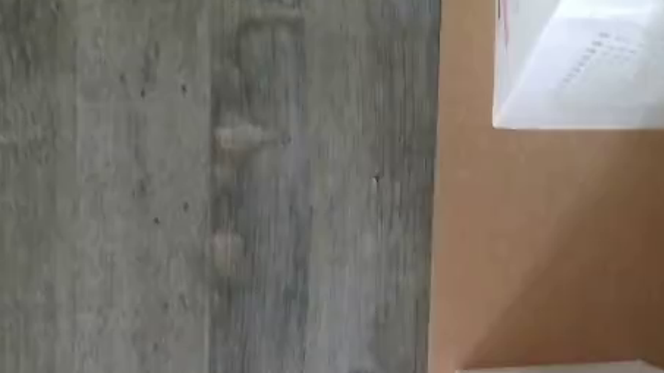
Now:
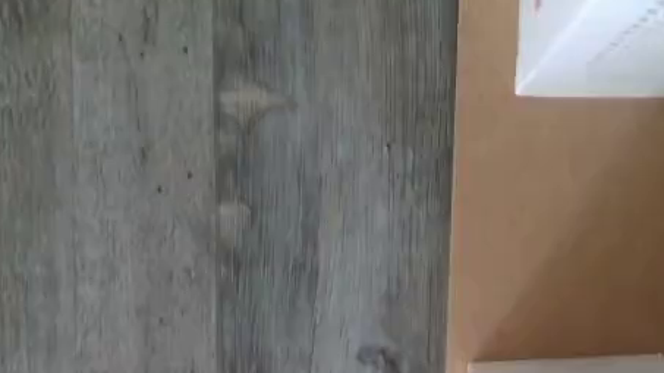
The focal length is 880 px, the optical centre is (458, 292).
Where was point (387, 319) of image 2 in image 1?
[375, 345]
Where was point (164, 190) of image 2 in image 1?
[162, 221]
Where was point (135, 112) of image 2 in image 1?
[135, 147]
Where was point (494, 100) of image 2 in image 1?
[474, 132]
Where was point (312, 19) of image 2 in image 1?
[305, 60]
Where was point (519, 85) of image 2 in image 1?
[496, 118]
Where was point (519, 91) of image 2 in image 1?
[496, 124]
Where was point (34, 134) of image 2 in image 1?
[38, 168]
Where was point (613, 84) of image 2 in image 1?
[582, 116]
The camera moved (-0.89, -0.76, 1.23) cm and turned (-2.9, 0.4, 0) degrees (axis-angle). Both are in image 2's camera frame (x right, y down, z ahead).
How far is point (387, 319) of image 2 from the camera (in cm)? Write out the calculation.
Same point in image 1: (375, 345)
Lens distortion: small
Corrected for the turn = (375, 345) rotated by (2.9, -0.4, 0) degrees = (369, 300)
Disparity in y = 300 - 319 = -19 px
Pixels from centre = 300 - 292 = 8 px
Depth = (focal length * move down - pixels from centre * move ahead) / disparity = (880 * (-0.76) - 8 * 1.23) / (-19) = (-668.8 - 9.84) / (-19) = -678.64 / (-19) = 35.7 cm
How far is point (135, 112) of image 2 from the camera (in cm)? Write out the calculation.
Same point in image 1: (135, 147)
Lens distortion: small
Corrected for the turn = (135, 147) rotated by (2.9, -0.4, 0) degrees = (125, 100)
Disparity in y = 100 - 112 = -12 px
Pixels from centre = 100 - 292 = -192 px
Depth = (focal length * move down - pixels from centre * move ahead) / disparity = (880 * (-0.76) - (-192) * 1.23) / (-12) = (-668.8 - (-236.16)) / (-12) = -432.64 / (-12) = 36.1 cm
